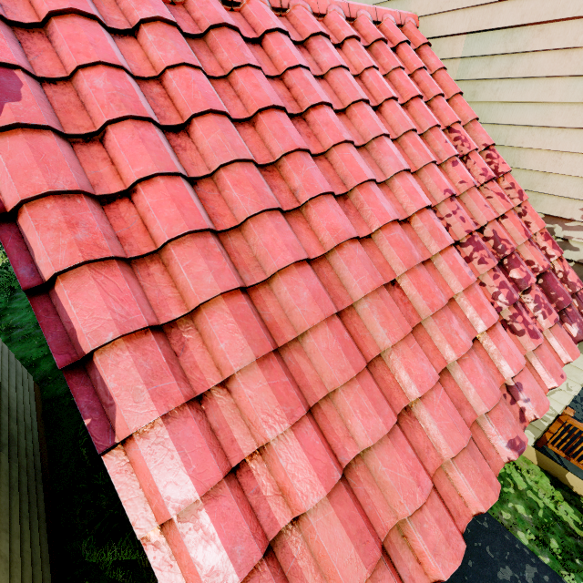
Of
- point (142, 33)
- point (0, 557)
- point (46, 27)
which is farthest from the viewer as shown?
point (0, 557)

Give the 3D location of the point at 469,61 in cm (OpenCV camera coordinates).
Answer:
(239, -309, 392)

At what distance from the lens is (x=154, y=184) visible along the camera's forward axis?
69.6 inches

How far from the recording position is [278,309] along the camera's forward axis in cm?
195

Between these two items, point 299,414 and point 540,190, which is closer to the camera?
point 299,414

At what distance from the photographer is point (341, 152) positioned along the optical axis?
2584mm

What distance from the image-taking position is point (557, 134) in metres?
3.53

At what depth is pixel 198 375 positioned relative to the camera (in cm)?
161

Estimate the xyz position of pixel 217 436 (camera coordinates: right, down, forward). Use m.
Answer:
(-0.40, 0.78, 1.56)

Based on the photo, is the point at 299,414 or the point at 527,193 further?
the point at 527,193

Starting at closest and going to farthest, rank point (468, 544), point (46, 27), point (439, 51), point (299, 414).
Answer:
point (299, 414)
point (46, 27)
point (439, 51)
point (468, 544)

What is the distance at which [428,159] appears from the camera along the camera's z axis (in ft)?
10.1

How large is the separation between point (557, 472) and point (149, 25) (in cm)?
825

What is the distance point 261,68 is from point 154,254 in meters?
1.94

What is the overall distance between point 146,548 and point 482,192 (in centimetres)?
444

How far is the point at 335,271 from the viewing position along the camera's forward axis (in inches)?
88.3

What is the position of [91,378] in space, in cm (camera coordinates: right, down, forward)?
(-97, 42, 142)

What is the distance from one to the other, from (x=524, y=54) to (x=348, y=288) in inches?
153

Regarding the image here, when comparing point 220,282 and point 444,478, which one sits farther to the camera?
point 444,478

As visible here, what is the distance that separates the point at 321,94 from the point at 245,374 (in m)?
2.55

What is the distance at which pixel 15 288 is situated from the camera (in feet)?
35.7

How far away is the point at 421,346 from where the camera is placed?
2.38 meters

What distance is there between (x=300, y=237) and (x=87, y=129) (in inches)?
58.2
